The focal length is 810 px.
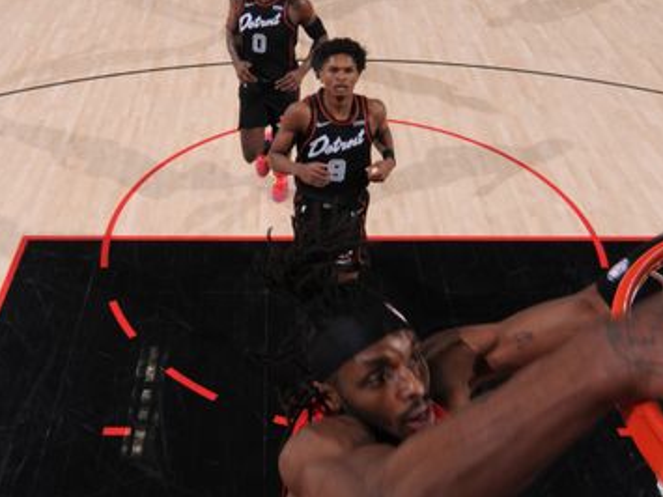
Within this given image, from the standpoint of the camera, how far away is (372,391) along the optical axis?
1745 mm

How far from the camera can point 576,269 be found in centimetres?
550

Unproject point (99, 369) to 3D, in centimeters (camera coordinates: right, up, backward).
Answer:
(-135, -70, -459)

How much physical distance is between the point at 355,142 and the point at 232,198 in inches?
72.7

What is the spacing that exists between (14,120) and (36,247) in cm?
198

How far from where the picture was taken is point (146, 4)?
9.16 m

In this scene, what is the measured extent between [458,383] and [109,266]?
367 centimetres

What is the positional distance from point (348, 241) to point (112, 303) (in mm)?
1820

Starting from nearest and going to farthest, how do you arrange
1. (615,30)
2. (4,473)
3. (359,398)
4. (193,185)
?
(359,398) → (4,473) → (193,185) → (615,30)

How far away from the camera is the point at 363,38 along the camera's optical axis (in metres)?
8.58

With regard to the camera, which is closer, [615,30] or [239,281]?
[239,281]

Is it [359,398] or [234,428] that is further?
[234,428]

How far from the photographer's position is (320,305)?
7.31ft

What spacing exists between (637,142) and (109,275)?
454 cm

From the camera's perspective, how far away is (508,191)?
6.30m

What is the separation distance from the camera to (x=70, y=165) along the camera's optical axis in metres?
6.36

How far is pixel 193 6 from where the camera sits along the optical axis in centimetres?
918

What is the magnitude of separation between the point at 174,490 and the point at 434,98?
475cm

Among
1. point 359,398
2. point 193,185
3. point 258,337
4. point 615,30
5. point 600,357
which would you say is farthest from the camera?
point 615,30

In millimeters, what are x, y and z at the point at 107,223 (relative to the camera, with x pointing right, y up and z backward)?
(-1633, 183, -5728)

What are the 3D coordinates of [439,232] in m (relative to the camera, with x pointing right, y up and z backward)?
(0.75, 0.11, -5.79)

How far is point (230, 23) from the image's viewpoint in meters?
5.49

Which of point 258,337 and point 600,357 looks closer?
point 600,357
